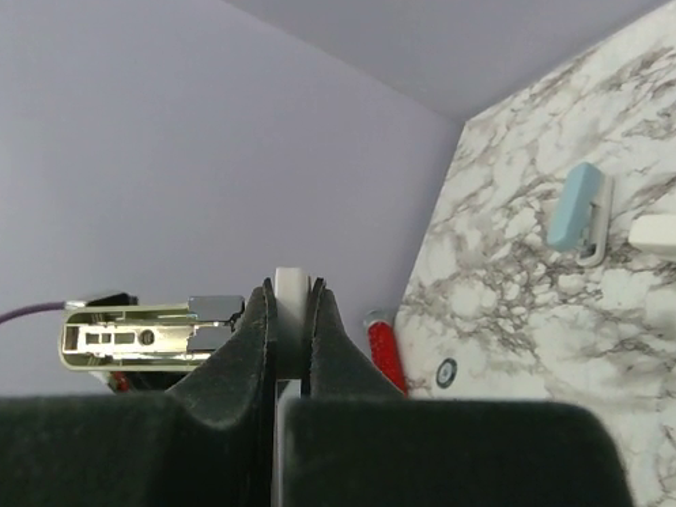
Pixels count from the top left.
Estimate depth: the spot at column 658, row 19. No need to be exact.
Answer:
59 centimetres
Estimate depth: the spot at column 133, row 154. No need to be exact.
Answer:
83 centimetres
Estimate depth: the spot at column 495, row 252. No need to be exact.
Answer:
70 centimetres
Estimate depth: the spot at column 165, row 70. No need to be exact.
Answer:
85 centimetres
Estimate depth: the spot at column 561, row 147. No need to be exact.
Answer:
67 centimetres
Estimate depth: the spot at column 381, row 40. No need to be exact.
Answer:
86 centimetres
